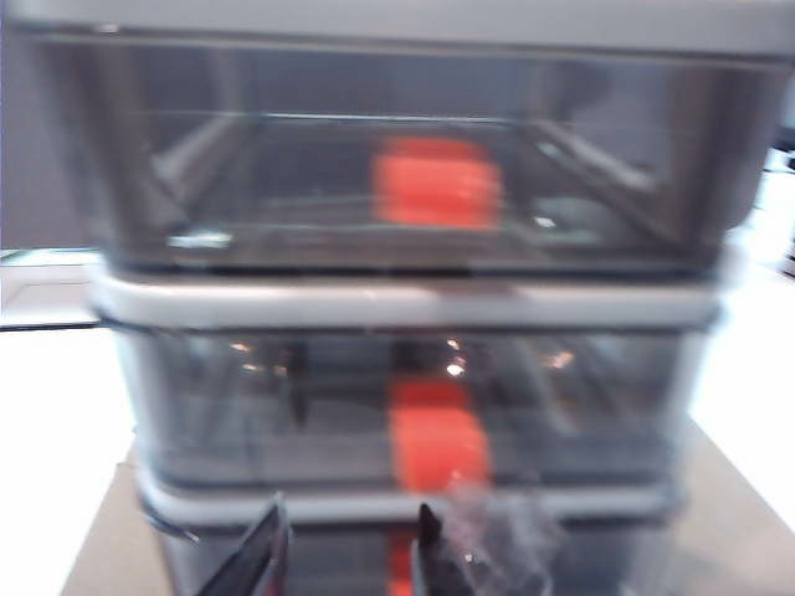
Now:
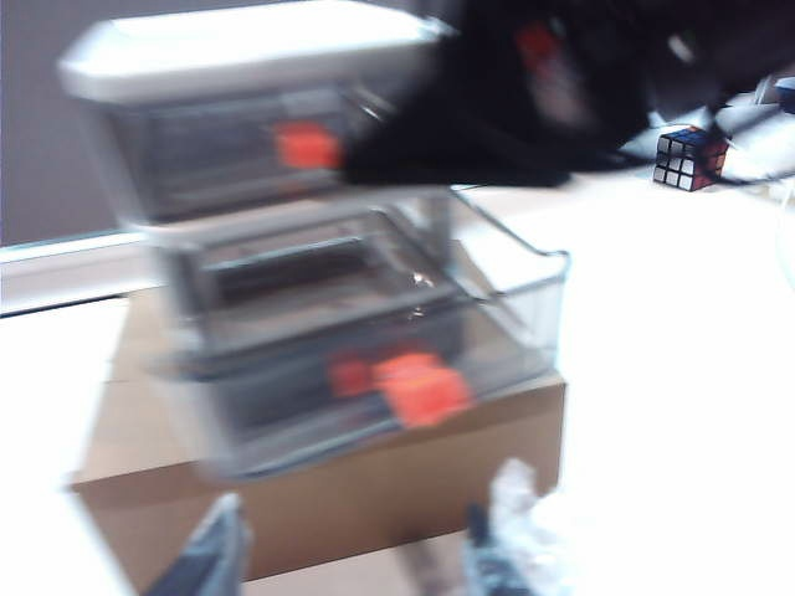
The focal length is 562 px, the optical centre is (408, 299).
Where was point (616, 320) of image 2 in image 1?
[742, 431]
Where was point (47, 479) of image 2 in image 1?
[7, 560]
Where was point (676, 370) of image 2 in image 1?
out of view
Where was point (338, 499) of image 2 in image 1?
out of view
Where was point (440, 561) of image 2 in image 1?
out of view
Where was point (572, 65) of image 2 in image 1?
moved
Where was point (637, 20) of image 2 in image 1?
moved
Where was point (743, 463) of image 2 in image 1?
out of view
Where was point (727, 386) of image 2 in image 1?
out of view
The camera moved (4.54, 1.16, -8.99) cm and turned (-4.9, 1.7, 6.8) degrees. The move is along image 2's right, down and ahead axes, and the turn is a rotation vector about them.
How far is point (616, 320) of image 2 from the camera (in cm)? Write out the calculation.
In image 1: (742, 431)
Lens distortion: small
Without the rotation = (742, 431) rotated by (4.9, -1.7, -6.8) degrees = (726, 341)
Shift in x = 726 - 616 = 110 px
Pixels from centre = 726 - 408 = 318 px
Depth = (focal length * move right - pixels from centre * move ahead) / shift = (562 * 4.54 - 318 * (-8.99)) / 110 = (2551.48 - (-2858.82)) / 110 = 5410.3 / 110 = 49.2 cm
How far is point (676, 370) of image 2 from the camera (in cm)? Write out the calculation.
In image 1: out of view, so can't triangulate
Depth by eye ≈ 43.6 cm
